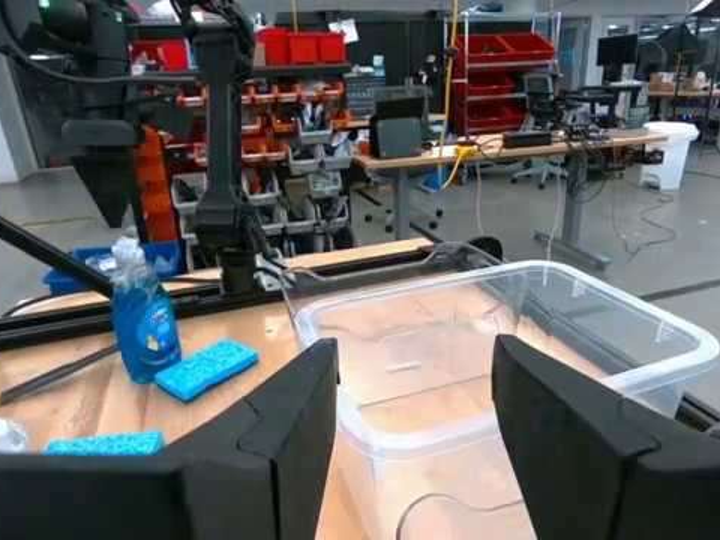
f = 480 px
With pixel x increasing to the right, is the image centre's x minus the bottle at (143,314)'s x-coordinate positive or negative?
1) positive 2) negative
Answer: 1) positive
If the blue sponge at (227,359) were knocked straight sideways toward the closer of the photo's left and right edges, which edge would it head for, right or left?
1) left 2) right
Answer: 1) left
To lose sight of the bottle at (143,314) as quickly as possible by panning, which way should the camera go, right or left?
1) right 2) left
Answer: 1) right
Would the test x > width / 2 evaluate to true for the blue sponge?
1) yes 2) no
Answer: 2) no
